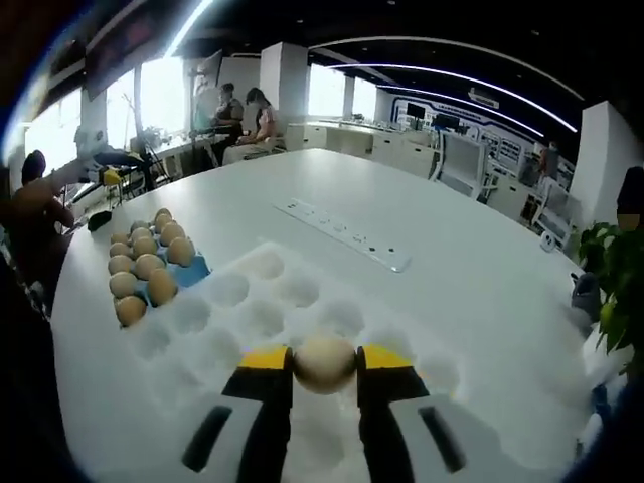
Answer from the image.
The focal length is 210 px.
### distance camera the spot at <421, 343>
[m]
It's 0.164 metres away.

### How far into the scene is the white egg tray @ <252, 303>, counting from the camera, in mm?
That's 192 millimetres.

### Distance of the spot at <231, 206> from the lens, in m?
0.427 metres, roughly.

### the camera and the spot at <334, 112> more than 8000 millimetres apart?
No.

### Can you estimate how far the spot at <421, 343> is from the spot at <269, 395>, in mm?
Best guess: 153 millimetres.

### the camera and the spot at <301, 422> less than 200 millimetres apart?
Yes.

